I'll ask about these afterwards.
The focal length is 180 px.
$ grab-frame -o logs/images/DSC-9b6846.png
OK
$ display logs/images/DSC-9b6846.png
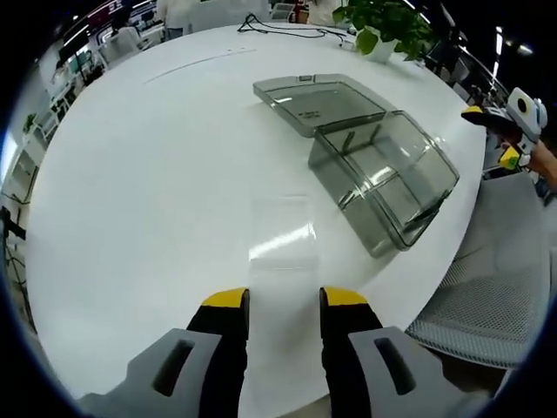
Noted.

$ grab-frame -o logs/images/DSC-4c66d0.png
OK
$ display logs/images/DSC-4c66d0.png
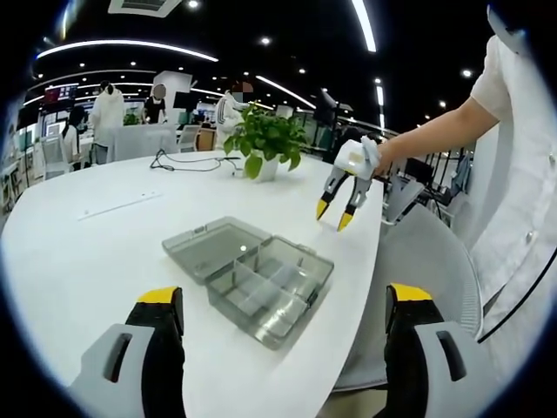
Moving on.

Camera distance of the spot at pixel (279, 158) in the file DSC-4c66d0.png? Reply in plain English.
Looks like 78 centimeters.
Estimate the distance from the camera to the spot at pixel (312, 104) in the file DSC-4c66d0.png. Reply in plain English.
It's about 487 centimeters away.
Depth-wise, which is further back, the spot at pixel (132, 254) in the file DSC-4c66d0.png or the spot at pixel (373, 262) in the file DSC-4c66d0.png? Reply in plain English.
The spot at pixel (373, 262) in the file DSC-4c66d0.png is more distant.
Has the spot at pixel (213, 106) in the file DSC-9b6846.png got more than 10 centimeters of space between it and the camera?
yes
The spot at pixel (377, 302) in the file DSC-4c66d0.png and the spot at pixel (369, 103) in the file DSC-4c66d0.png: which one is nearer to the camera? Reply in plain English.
The spot at pixel (377, 302) in the file DSC-4c66d0.png is closer.
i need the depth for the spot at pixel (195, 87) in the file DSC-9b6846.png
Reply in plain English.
About 23 centimeters from the camera.
